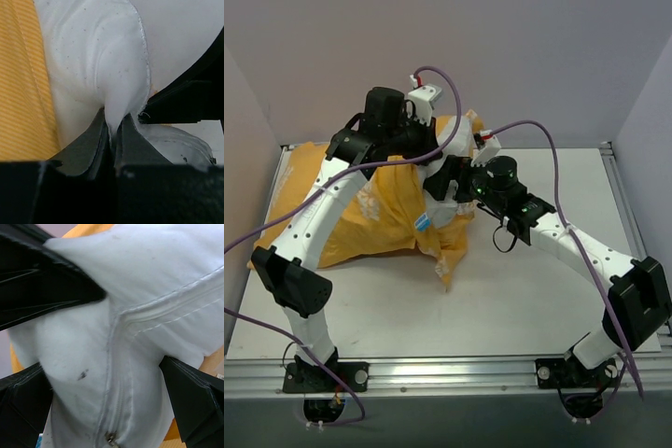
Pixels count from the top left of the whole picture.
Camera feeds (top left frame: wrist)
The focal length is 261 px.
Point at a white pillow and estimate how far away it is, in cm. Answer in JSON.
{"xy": [90, 40], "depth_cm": 15.4}
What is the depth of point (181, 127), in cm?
48.6
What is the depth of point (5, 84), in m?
0.18
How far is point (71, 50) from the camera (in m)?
0.16
